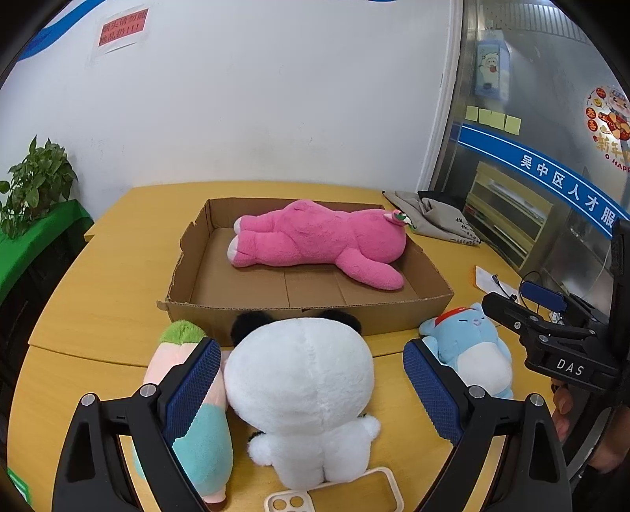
Input: Farther one, the grey cloth bag at <433, 217> or the pink-green-teal plush at <205, 440>?
Output: the grey cloth bag
Input: How far is the pink-green-teal plush at <205, 440> to the white panda plush at <303, 389>? A rough figure will do.
Output: 10cm
Input: Does the blue cat plush at <472, 350> fall at a range of less than 10cm from the camera?
Output: no
Input: What distance separates the spot at <486, 306> from the shallow cardboard box at <275, 310>? A rough figure will do.
Output: 22cm
Input: In this picture, how far from the camera is the white panda plush at <303, 389>? A rough figure will do.
Output: 19cm
Input: More than 34cm between the camera and the spot at <269, 395>?
Output: no
